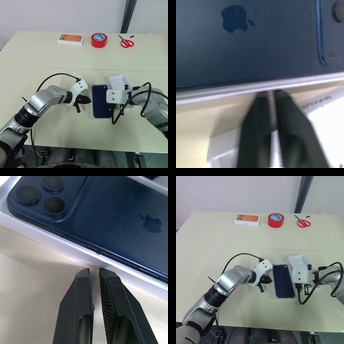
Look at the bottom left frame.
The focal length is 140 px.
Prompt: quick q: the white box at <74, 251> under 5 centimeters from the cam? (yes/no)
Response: No.

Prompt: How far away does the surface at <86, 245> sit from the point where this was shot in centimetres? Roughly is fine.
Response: 9

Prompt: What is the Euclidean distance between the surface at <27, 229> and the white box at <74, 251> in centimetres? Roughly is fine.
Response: 3

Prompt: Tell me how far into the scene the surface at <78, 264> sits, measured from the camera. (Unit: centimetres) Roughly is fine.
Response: 11

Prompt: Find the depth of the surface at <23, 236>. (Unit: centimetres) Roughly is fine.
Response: 10

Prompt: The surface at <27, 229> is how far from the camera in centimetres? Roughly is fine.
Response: 9

